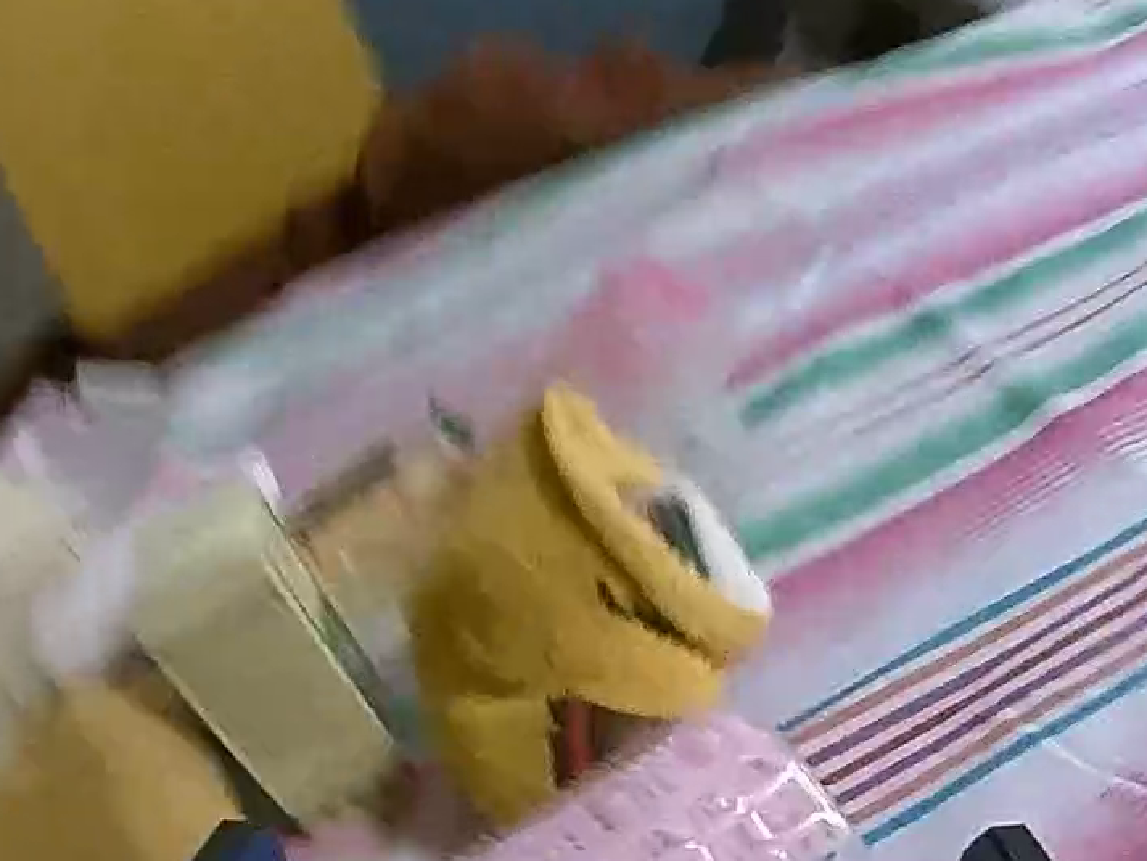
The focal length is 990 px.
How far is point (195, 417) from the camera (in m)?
0.36
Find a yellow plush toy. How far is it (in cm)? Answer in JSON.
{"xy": [554, 599], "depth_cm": 16.3}
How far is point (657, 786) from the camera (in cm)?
15.1
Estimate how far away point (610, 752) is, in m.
0.17
